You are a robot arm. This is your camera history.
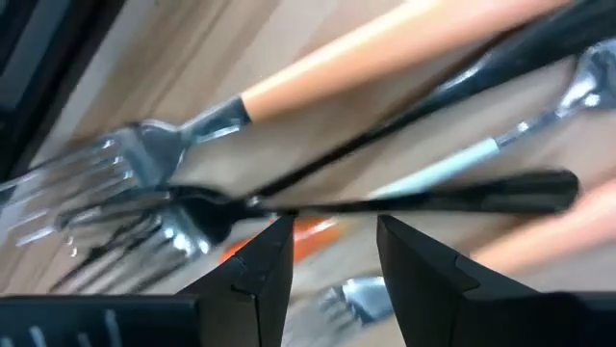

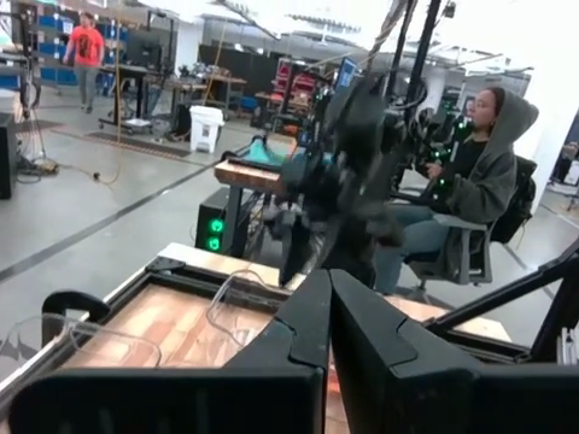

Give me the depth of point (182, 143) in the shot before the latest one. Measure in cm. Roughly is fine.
11

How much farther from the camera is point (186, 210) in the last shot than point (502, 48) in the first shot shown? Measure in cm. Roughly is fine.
352

